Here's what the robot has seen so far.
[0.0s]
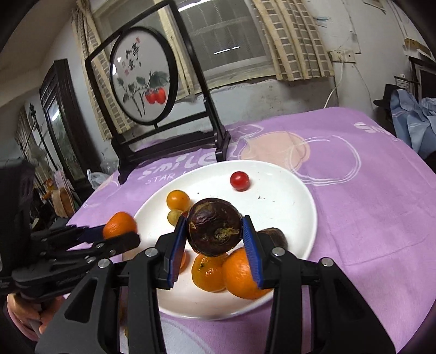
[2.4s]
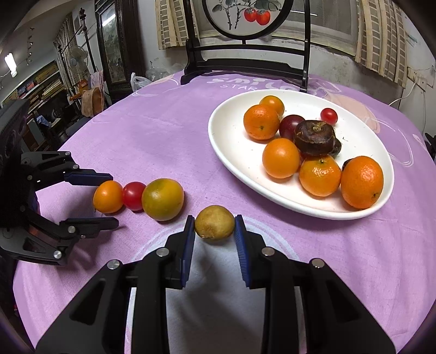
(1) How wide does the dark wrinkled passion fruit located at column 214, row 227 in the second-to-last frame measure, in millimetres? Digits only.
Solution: 37
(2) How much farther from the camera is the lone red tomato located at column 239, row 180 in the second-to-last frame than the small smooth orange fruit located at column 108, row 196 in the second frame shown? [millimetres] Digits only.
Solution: 111
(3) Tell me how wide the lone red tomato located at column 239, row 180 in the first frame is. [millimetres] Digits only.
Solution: 32
